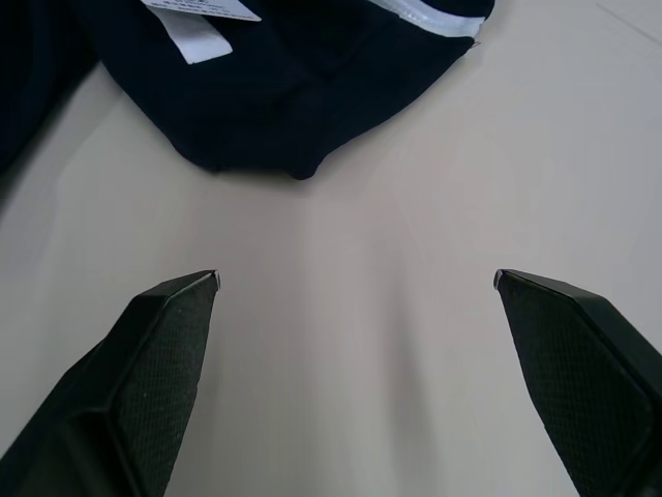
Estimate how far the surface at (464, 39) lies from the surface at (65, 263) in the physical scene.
Just about 23.6 centimeters.
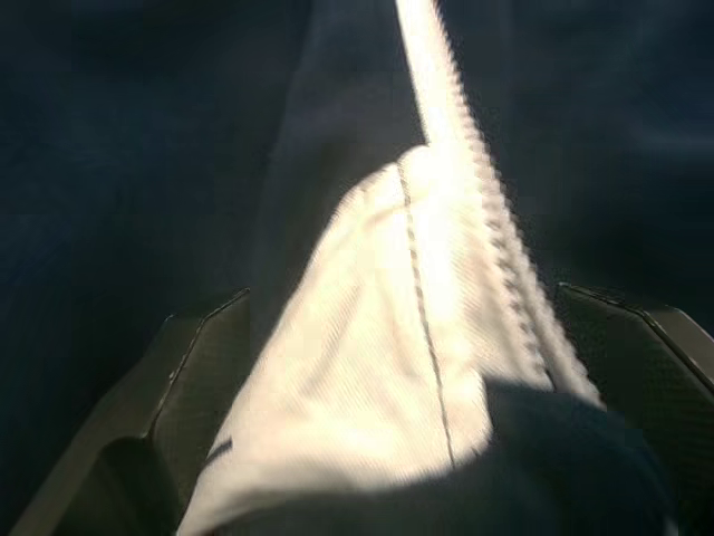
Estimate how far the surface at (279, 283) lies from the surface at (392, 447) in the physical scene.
Just about 4.6 centimeters.
